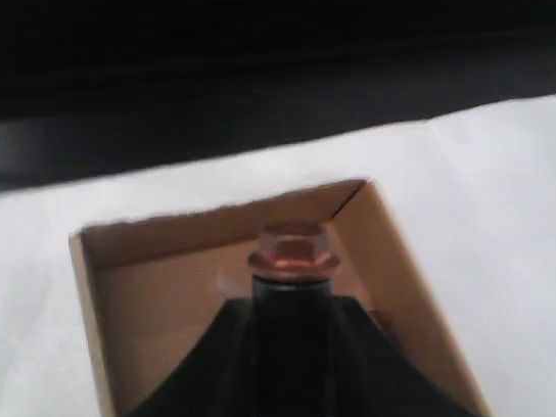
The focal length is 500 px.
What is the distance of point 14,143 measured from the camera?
0.891 ft

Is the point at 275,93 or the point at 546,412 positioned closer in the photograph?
the point at 546,412

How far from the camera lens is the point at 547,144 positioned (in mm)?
371

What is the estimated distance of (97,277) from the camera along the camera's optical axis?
0.249 meters

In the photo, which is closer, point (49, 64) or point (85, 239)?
point (85, 239)

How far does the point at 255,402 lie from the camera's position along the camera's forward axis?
107mm

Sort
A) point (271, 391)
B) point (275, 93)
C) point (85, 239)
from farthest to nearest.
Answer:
point (275, 93) > point (85, 239) > point (271, 391)

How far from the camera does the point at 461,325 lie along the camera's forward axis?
29.0 cm

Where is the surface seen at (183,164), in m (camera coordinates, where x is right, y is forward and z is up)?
(-0.054, 0.291, 0.026)

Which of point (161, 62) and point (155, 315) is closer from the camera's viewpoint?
point (155, 315)

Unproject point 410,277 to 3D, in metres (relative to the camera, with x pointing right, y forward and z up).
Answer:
(0.062, 0.237, -0.032)

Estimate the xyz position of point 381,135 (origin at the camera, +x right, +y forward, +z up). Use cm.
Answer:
(6.9, 33.5, 4.9)

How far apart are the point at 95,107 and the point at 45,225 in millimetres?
77

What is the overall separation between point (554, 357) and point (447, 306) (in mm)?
70

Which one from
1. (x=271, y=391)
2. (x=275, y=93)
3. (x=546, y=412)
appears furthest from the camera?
(x=275, y=93)

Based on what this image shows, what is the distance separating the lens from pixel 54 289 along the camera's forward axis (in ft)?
0.801

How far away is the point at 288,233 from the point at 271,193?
191mm

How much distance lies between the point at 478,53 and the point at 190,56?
23.2cm

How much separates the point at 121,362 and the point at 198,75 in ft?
0.588

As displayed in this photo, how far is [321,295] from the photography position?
0.337ft

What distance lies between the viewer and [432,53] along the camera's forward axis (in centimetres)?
39.0

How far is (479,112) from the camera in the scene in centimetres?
36.7

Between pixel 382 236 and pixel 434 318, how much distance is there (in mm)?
46
